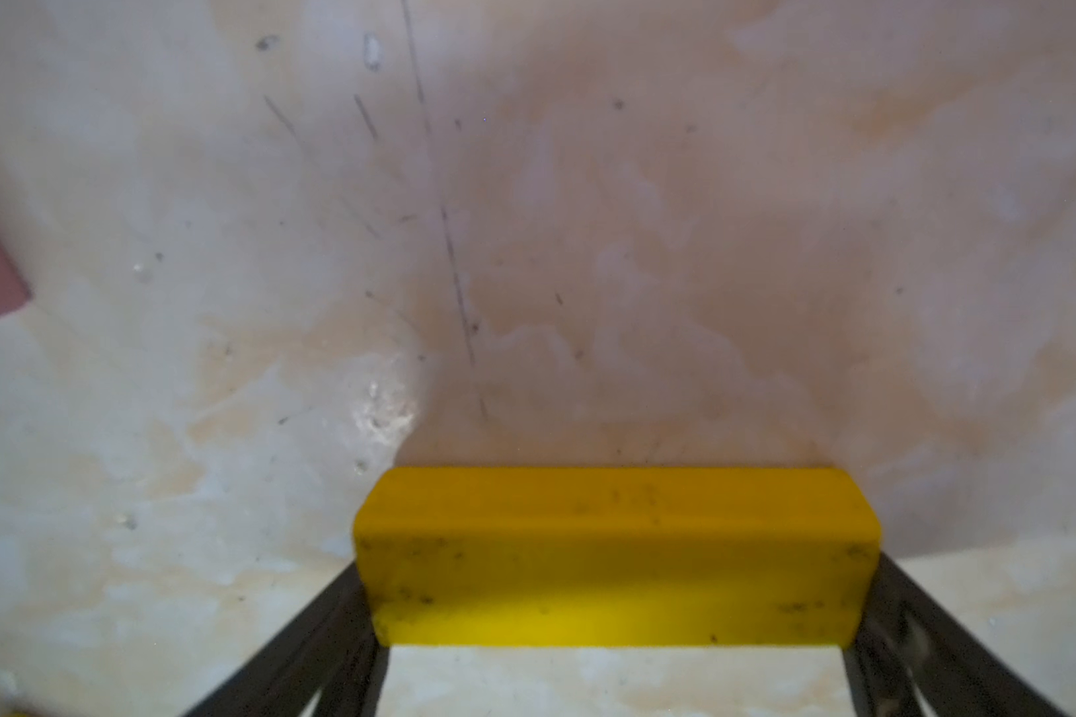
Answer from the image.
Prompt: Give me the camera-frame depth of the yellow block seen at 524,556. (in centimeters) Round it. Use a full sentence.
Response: Relative to the camera, the yellow block seen at 524,556 sits at a depth of 8 cm.

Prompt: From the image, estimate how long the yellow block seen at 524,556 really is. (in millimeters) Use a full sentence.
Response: End to end, the yellow block seen at 524,556 spans about 90 mm.

